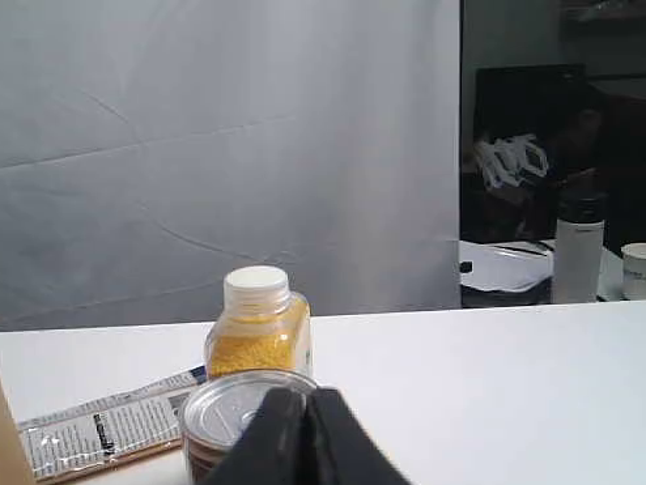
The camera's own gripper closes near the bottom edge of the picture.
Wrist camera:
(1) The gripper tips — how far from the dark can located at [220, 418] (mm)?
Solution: 203 mm
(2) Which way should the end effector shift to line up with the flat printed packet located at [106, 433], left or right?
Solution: Left
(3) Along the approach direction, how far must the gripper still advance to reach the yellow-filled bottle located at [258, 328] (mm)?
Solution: 250 mm
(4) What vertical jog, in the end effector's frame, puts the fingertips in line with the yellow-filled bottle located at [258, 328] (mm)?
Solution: Down by 83 mm
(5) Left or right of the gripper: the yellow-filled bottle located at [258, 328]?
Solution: Left
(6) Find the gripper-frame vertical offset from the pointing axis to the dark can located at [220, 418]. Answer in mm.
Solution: Down by 98 mm
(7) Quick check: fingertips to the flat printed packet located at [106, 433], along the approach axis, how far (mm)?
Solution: 319 mm
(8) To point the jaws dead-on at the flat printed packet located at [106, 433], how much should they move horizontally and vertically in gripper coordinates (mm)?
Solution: Left by 139 mm, down by 199 mm
